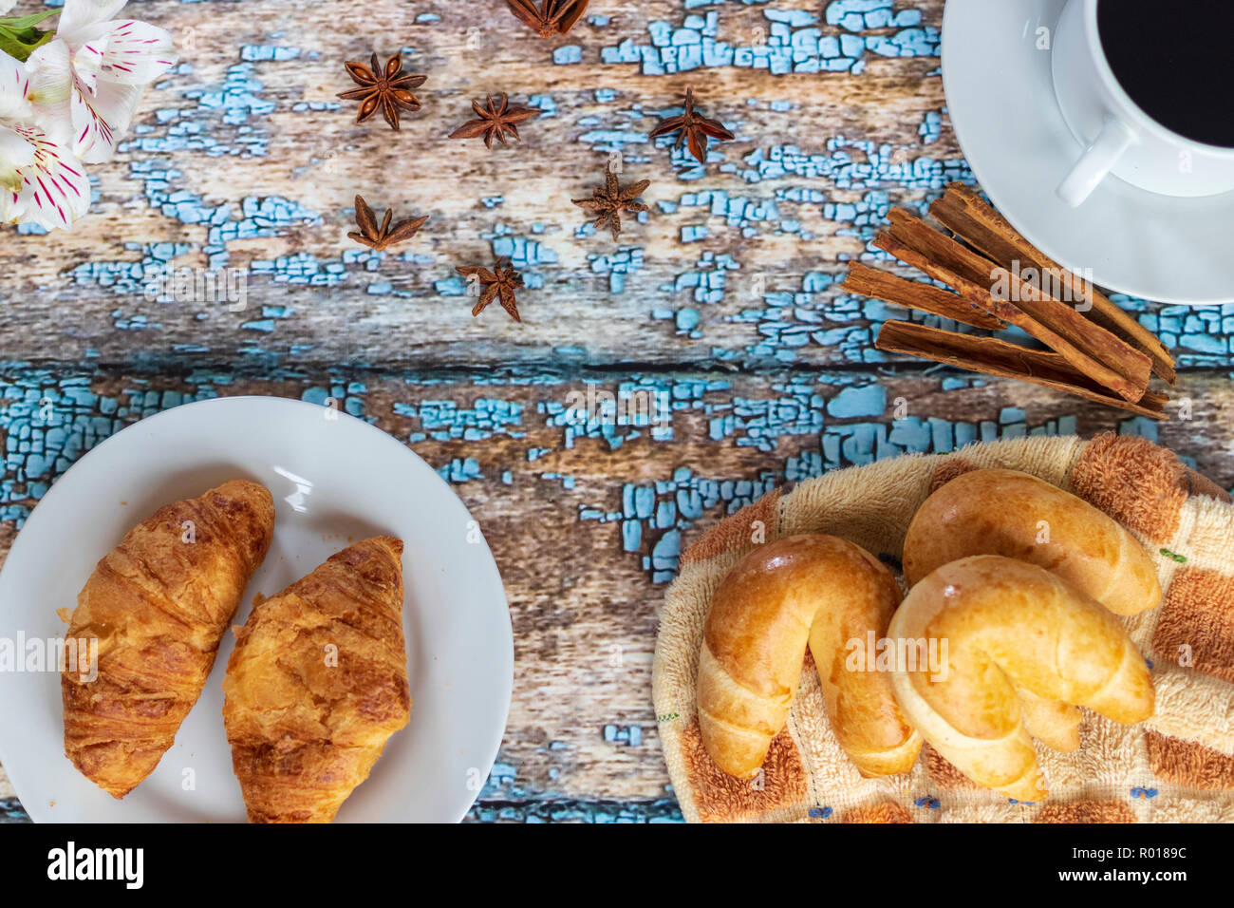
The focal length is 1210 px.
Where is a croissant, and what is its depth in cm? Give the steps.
Pixel: (159, 628)
Edge pixels: (85, 773), (235, 480)
Size in the image = sqrt((235 - 85)**2 + (773 - 480)**2) = 329 px
Real size ~ 9.9 cm
Distance from the camera = focal length * real size / size in the image = 1210 * 9.9 / 329 = 36.4 cm
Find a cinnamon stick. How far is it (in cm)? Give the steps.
Pixel: (1006, 364)
Edge pixels: (880, 329), (1164, 406)
Size in the image = sqrt((1164 - 880)**2 + (406 - 329)**2) = 294 px
Real size ~ 9.5 cm
Distance from the camera = focal length * real size / size in the image = 1210 * 9.5 / 294 = 39.1 cm
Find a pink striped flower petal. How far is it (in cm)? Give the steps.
Pixel: (102, 119)
Edge pixels: (82, 160), (120, 85)
Size in the image = sqrt((120 - 82)**2 + (160 - 85)**2) = 84 px
Real size ~ 2.3 cm
Distance from the camera = focal length * real size / size in the image = 1210 * 2.3 / 84 = 33.1 cm
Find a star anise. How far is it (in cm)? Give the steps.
Pixel: (383, 89)
Edge pixels: (340, 93), (422, 85)
Size in the image = sqrt((422 - 340)**2 + (93 - 85)**2) = 82 px
Real size ~ 2.7 cm
Distance from the camera = focal length * real size / size in the image = 1210 * 2.7 / 82 = 39.8 cm
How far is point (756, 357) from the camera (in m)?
0.403
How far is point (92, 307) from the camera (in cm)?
40.9
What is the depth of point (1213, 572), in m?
0.377
